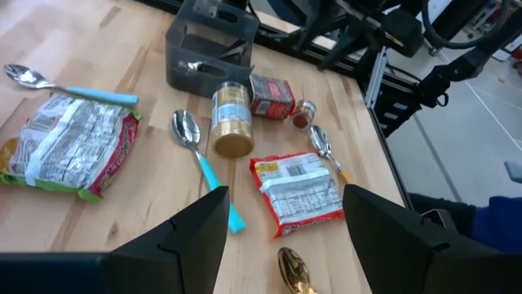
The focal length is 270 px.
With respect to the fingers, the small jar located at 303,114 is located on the right.
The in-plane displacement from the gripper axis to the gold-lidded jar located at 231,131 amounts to 5.3 centimeters left and 4.2 centimeters down.
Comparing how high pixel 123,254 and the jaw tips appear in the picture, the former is lower.
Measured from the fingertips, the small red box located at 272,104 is 35.7 centimeters away.
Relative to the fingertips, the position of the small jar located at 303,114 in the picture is higher.
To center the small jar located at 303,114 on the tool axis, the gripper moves 6.1 centimeters right and 4.8 centimeters down.
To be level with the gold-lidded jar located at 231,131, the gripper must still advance 23.9 centimeters.
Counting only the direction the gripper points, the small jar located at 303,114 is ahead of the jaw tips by 37.0 centimeters.
